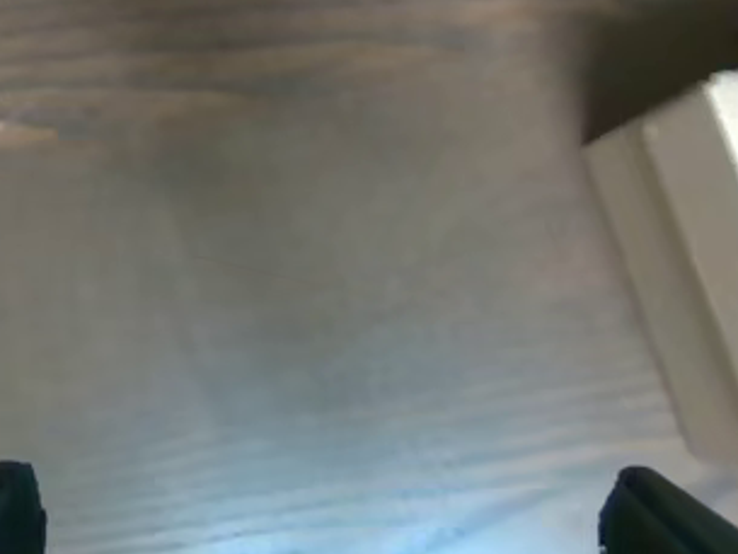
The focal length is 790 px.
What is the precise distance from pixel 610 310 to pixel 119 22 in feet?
0.768

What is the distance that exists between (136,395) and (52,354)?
37mm

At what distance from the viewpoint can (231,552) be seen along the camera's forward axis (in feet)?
1.013

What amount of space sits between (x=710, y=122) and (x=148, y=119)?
0.677 ft

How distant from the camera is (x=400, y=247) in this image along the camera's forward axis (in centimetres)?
32.2

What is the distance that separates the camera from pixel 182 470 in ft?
1.011

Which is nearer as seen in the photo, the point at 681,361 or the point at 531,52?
the point at 681,361

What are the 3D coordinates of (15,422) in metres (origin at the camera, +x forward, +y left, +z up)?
(0.302, 0.139, -0.057)

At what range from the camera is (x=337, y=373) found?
12.46 inches

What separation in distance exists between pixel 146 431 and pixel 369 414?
0.088 metres

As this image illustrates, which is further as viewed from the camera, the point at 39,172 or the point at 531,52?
the point at 531,52

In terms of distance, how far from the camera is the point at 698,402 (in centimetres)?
30.6

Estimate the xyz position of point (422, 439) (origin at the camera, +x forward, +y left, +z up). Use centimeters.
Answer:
(31.9, -2.0, -6.4)

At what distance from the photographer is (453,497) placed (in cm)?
31.9

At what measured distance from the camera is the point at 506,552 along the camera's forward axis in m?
0.320

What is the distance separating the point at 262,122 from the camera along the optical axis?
318 mm

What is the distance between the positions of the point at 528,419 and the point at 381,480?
0.064 m

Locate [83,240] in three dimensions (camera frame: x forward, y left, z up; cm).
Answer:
(30.8, 11.5, 1.5)

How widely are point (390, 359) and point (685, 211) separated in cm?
12.3

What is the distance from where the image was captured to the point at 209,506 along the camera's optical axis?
30.9 centimetres
